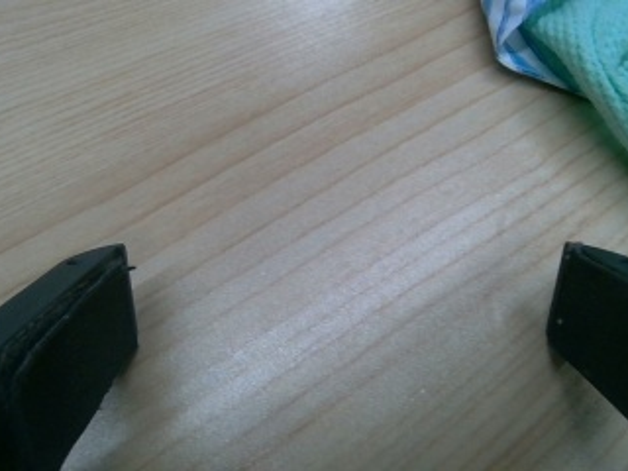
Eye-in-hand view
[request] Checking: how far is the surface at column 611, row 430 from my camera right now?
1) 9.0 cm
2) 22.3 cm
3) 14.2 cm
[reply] 1
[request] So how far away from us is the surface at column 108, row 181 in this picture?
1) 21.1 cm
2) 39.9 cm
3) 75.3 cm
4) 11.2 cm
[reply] 4
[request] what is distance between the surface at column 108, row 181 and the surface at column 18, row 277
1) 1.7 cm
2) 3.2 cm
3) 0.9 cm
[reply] 2
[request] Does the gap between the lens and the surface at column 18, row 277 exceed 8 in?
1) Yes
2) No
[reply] 2
